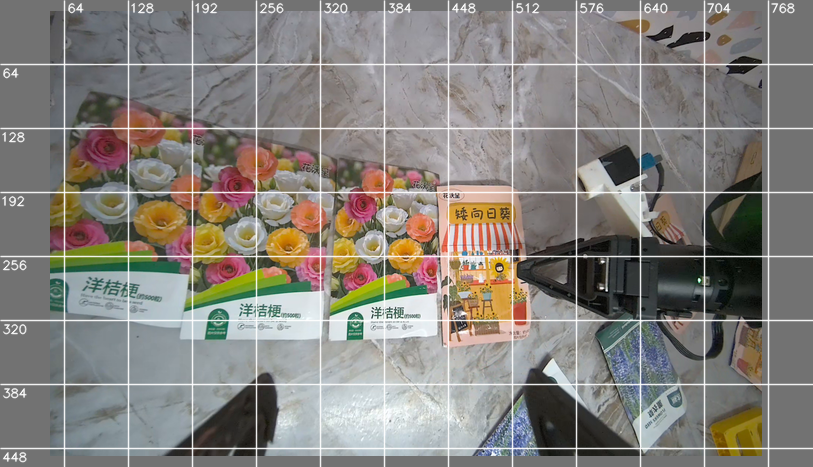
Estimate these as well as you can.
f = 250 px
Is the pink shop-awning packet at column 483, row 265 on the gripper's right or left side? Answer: Right.
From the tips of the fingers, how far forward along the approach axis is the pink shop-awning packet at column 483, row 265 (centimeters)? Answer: 19.1 centimeters.
